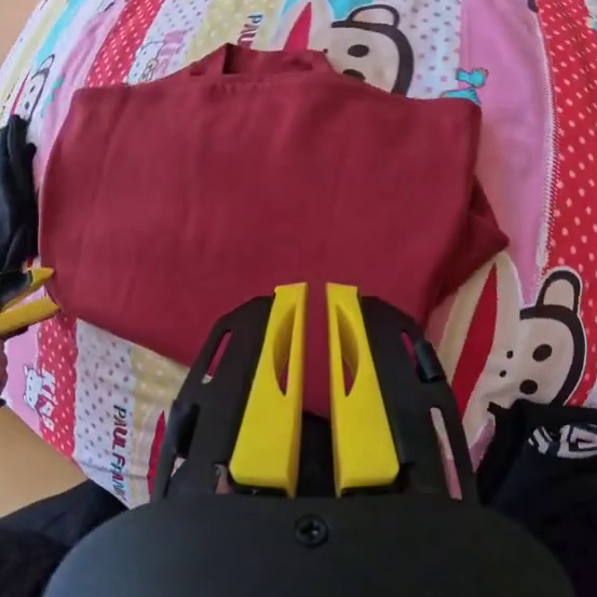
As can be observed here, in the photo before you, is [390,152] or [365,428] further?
[390,152]

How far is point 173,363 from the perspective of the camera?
12.68 inches

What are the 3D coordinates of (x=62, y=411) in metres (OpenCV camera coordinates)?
(-0.370, 0.175, 0.366)

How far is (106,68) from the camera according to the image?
0.331 m

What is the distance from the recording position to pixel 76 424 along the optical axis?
0.361 metres

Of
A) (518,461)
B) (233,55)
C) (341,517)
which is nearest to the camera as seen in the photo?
(341,517)

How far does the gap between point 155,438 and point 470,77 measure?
55.4 centimetres

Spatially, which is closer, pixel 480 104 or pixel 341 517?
pixel 341 517

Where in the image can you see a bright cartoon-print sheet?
(592, 125)

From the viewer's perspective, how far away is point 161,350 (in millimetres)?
294

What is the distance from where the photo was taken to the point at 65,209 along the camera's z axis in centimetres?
30.4

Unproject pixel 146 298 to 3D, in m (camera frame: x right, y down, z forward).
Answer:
(-0.157, 0.000, 0.288)

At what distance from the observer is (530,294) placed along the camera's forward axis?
0.229 meters

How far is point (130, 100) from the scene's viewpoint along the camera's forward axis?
0.279 m

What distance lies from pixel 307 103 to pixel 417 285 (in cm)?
18.4

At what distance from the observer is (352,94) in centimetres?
23.0

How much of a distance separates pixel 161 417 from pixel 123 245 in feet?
0.681

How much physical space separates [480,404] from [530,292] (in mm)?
116
